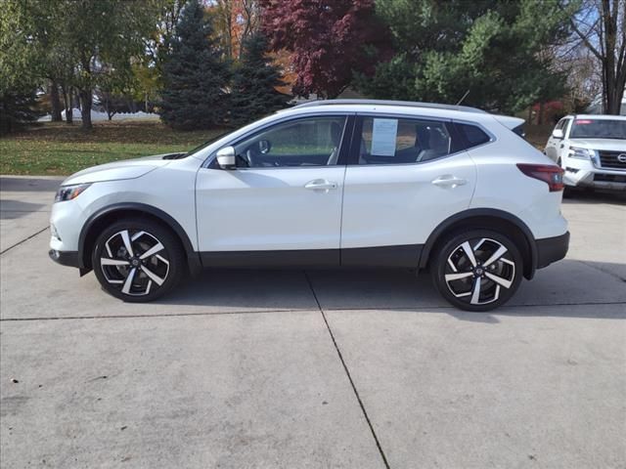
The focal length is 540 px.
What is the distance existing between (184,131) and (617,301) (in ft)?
73.7

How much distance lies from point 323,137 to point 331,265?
1.09 metres

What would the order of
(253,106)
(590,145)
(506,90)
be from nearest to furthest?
(590,145)
(506,90)
(253,106)

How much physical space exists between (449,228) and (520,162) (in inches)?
31.1

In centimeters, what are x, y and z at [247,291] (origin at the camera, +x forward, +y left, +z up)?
(502, 61, -54)

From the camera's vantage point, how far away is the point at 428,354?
3.80m

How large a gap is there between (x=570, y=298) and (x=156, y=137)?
67.3 ft

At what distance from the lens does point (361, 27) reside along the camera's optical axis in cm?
2194

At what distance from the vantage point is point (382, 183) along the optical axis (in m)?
4.41

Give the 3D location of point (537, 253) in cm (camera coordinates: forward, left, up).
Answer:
(453, -189, -16)

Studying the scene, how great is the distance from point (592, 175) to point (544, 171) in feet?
22.3

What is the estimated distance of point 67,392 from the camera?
3248mm

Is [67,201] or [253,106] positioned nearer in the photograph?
[67,201]

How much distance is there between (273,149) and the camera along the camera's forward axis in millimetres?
4566

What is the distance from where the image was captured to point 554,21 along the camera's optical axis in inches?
746

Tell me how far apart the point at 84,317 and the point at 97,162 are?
11284mm

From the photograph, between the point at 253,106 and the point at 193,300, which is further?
the point at 253,106

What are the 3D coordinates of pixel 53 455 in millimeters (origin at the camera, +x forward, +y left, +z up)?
(2676, 1295, -1104)

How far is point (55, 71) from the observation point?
21.6 m

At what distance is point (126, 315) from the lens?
4406mm

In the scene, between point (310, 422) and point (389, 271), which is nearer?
point (310, 422)

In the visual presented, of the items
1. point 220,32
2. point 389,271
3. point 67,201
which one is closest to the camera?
point 67,201

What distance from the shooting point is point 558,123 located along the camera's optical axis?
12.8 metres
